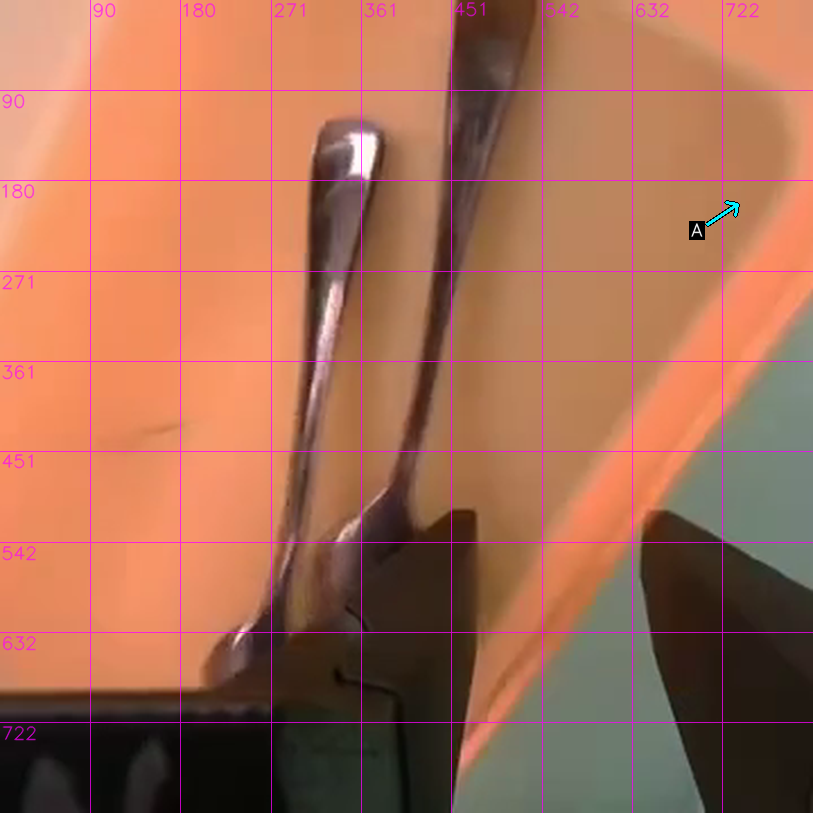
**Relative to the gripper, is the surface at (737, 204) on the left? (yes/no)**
no

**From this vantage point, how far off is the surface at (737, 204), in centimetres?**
16.1

